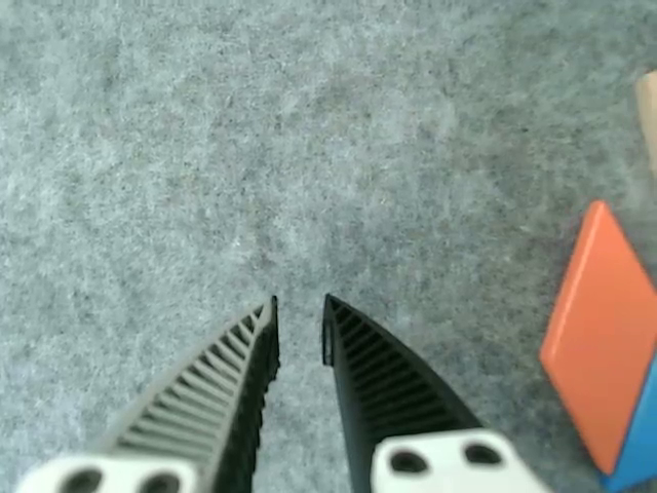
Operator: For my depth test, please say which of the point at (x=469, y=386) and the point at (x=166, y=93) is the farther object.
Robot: point at (x=166, y=93)
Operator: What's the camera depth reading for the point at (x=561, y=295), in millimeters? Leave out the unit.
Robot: 134
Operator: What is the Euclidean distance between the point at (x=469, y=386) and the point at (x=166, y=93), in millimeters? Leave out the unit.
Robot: 147
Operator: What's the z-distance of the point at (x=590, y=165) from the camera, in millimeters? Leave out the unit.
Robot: 142
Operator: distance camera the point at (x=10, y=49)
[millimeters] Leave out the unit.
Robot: 186
